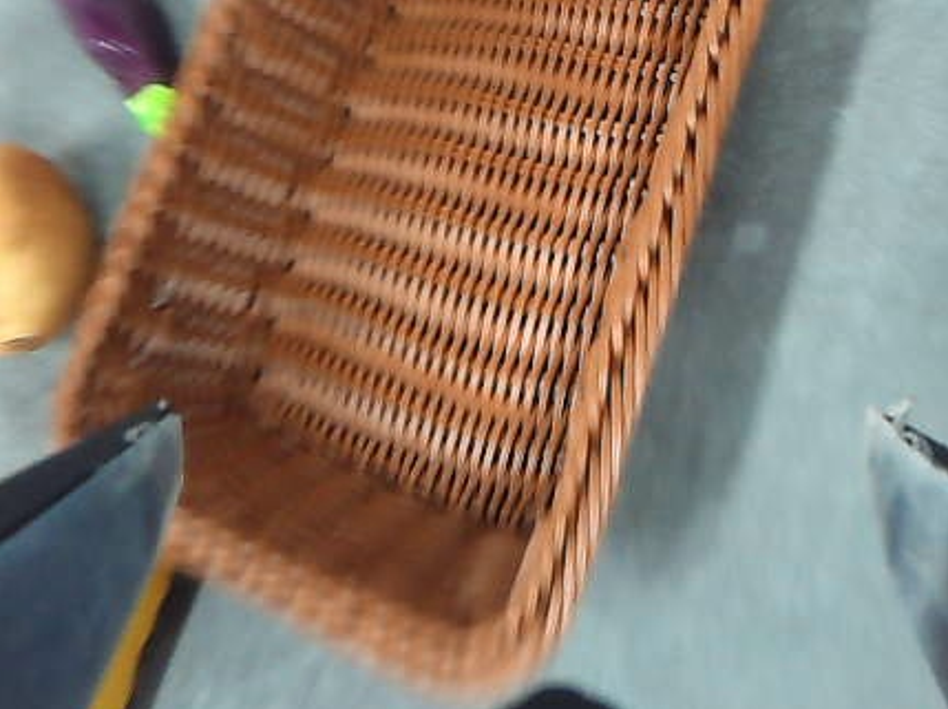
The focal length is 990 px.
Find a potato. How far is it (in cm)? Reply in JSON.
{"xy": [5, 250], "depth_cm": 37.0}
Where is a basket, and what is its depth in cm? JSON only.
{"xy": [398, 250], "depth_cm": 35.3}
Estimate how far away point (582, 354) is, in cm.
31.5
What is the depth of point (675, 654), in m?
0.30
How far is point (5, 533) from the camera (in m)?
0.09
